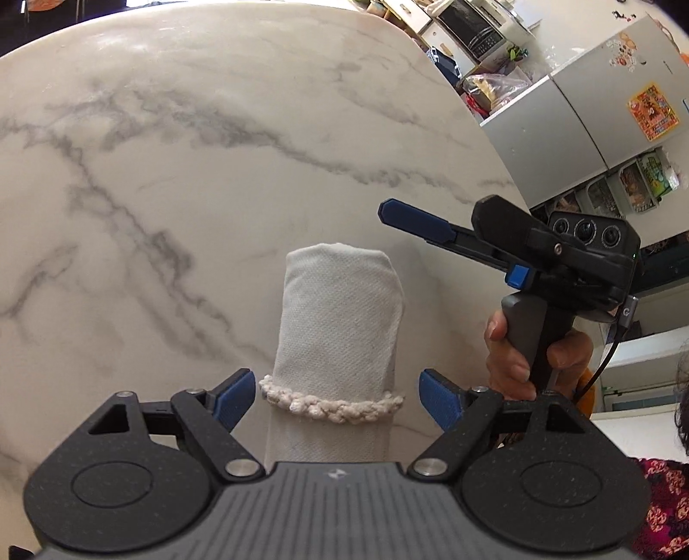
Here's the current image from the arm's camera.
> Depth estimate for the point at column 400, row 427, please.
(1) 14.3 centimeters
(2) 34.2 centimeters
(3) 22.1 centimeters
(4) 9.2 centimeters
(3)
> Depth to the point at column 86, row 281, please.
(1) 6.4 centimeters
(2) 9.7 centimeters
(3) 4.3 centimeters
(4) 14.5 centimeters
(4)
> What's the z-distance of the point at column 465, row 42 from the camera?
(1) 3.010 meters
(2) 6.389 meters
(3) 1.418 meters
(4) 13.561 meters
(3)
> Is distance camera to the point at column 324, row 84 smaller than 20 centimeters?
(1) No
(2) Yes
(1)
